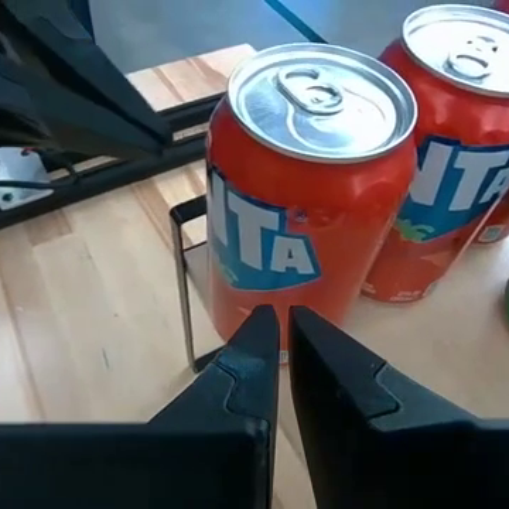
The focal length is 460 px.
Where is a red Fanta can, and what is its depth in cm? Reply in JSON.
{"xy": [311, 157], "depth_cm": 11.6}
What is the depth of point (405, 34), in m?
0.15
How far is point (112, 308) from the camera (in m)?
0.39
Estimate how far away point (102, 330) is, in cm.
37.5
